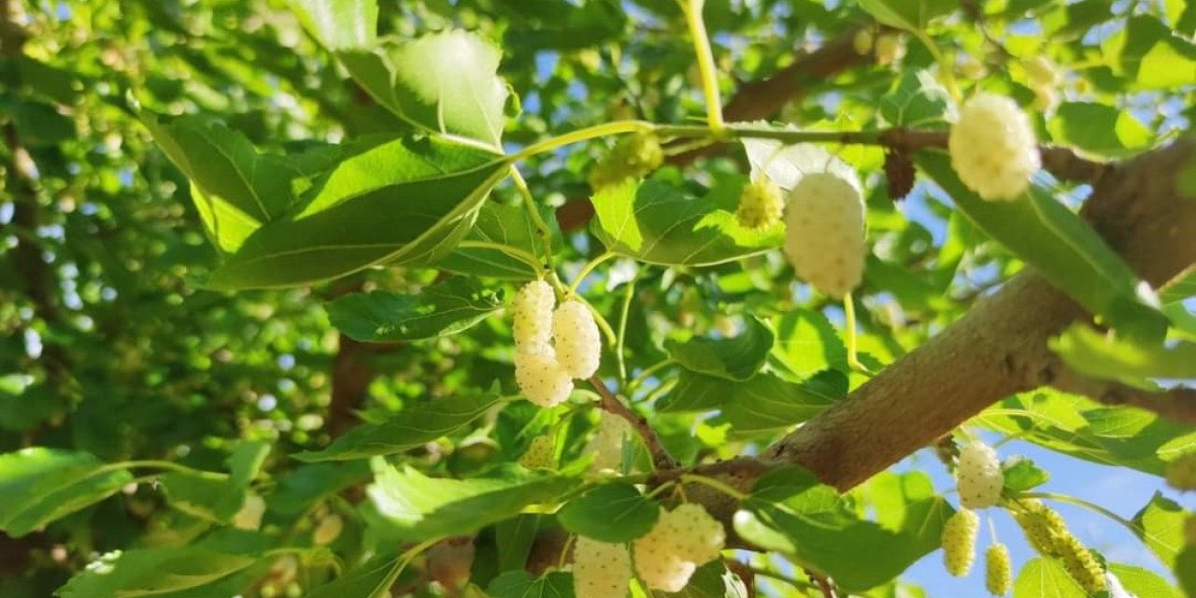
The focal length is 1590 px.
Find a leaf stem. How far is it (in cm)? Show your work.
Pixel: (533, 216)
Edges: (513, 164), (551, 268)
Size in the image = sqrt((551 - 513)^2 + (268 - 164)^2) = 111 px
Physical size: about 2.5 cm
Depth = focal length * physical size / size in the image = 1590 * 2.5 / 111 = 35.8 cm
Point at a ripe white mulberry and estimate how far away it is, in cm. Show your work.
Pixel: (827, 232)
Edges: (819, 172), (833, 297)
Size in the image = sqrt((833 - 819)^2 + (297 - 172)^2) = 126 px
Physical size: about 2.4 cm
Depth = focal length * physical size / size in the image = 1590 * 2.4 / 126 = 30.3 cm
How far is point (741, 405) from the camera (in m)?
0.39
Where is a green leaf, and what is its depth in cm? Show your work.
Pixel: (371, 216)
Edges: (208, 282), (500, 158)
Size in the image = sqrt((500 - 208)^2 + (282 - 158)^2) = 317 px
Physical size: about 6.4 cm
Depth = focal length * physical size / size in the image = 1590 * 6.4 / 317 = 32.1 cm
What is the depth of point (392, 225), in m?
0.32
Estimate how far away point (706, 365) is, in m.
0.40
